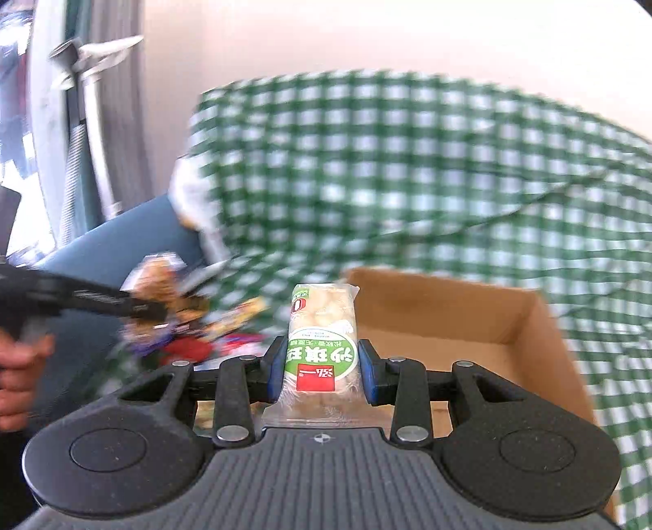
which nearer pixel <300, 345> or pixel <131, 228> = pixel <300, 345>
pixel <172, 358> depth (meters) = 0.412
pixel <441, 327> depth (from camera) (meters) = 0.417
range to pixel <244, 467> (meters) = 0.046
